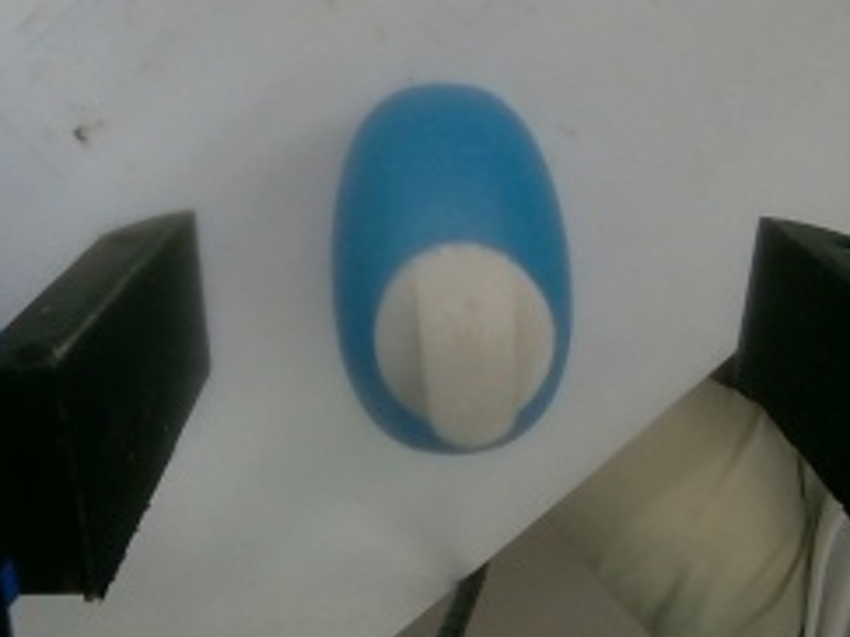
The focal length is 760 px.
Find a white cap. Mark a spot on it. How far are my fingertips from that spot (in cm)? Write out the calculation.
Where the fingertips would meet: pixel (464, 285), depth ≈ 11.4 cm
White cap: pixel (463, 341), depth ≈ 13.0 cm
Ahead = object depth − fingertip depth = 13.0 − 11.4 = 1.6 cm
Right of the fingertips ≈ 0.1 cm
Down from the fingertips ≈ 1.1 cm
Straight-line distance = √(ahead² + right² + down²) = √(1.6² + 0.1² + 1.1²) = 1.9 cm
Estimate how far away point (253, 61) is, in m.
0.313
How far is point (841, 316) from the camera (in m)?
0.085
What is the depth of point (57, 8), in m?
0.310
